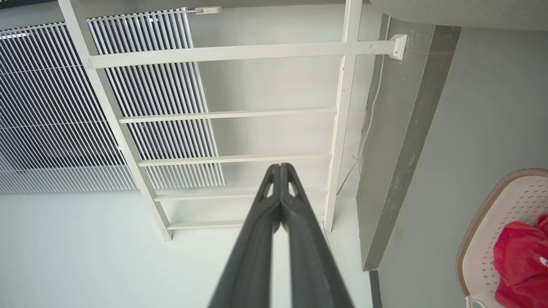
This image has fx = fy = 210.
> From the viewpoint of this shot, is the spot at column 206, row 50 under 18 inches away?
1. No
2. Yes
1
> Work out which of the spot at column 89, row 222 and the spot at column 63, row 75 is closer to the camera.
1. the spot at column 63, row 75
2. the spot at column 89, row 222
1
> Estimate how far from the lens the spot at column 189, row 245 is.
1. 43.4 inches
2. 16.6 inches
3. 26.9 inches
1
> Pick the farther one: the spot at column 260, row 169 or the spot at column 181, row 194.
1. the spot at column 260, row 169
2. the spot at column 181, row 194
1
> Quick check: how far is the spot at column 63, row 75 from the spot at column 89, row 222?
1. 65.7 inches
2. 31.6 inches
2
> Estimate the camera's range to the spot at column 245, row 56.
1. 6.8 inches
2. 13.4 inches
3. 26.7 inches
3
